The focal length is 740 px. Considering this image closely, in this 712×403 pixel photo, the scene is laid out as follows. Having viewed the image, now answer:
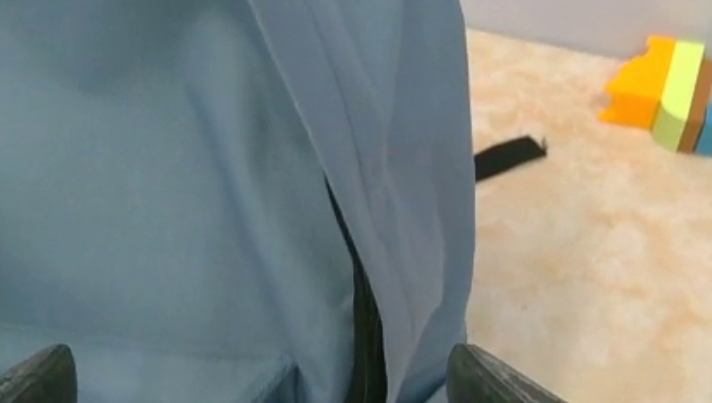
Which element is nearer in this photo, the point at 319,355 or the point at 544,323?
the point at 319,355

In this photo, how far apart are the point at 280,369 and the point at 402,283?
4.7 centimetres

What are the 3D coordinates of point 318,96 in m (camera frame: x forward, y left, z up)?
(0.161, 0.009, 0.022)

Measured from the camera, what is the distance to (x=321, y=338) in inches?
7.93

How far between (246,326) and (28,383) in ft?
0.360

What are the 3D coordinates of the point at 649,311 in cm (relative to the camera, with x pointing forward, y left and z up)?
(47.0, -17.9, -6.8)

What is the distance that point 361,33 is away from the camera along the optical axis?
7.28 inches

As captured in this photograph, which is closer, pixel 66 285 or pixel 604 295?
pixel 66 285

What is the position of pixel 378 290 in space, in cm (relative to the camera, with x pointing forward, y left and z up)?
(18.8, -0.5, -2.3)

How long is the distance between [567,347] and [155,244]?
31.1cm

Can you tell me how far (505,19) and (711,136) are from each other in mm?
191

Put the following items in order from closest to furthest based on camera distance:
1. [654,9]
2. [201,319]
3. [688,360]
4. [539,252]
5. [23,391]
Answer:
[23,391]
[201,319]
[688,360]
[539,252]
[654,9]

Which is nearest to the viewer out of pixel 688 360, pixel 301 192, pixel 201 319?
pixel 301 192

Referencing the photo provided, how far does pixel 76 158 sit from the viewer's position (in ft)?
0.711

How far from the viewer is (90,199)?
222 millimetres

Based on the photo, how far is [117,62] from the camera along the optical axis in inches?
8.15

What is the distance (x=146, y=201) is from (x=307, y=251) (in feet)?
0.185

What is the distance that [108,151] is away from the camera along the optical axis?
0.217 m

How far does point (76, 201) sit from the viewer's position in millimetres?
221

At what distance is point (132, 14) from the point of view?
0.201 meters

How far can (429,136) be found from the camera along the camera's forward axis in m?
0.224

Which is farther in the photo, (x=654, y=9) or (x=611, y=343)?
(x=654, y=9)

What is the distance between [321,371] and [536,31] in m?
0.491
